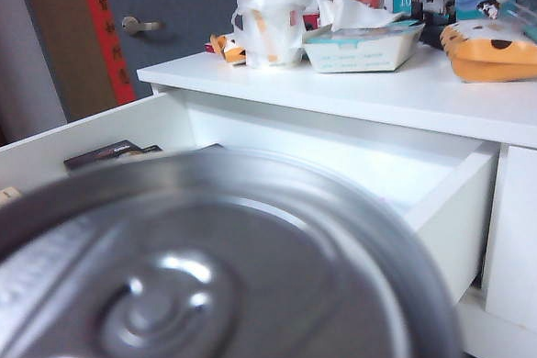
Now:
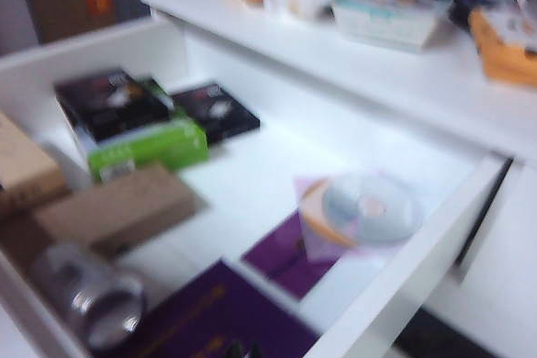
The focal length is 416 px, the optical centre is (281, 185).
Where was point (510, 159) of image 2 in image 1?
[498, 150]
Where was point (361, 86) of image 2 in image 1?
[334, 107]
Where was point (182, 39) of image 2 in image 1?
[185, 112]
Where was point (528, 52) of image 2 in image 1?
[495, 42]
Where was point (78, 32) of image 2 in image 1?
hidden
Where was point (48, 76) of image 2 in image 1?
[57, 152]
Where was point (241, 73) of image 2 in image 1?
[237, 128]
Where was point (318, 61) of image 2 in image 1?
[292, 93]
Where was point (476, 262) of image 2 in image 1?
[493, 273]
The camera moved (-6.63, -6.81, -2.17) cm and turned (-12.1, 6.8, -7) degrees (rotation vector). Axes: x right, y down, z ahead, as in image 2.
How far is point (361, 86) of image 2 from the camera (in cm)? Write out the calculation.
Match in image 1: (334, 107)
Lens distortion: small
Corrected for the turn = (334, 107) rotated by (12.1, -6.8, 7) degrees = (301, 17)
Parallax in y = 17 − 86 = -69 px
Pixels from centre = 17 − 185 = -168 px
Depth = (focal length × move down − pixels from centre × move ahead) / parallax = (416 × (-6.81) − (-168) × (-2.17)) / (-69) = (-2832.96 − 364.56) / (-69) = -3197.52 / (-69) = 46.3 cm
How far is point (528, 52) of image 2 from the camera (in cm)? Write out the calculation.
Match in image 1: (495, 42)
Lens distortion: small
Corrected for the turn = (495, 42) rotated by (12.1, -6.8, 7) degrees = (474, -27)
Parallax in y = -27 − 52 = -79 px
Pixels from centre = -27 − 185 = -212 px
Depth = (focal length × move down − pixels from centre × move ahead) / parallax = (416 × (-6.81) − (-212) × (-2.17)) / (-79) = (-2832.96 − 460.04) / (-79) = -3293 / (-79) = 41.7 cm
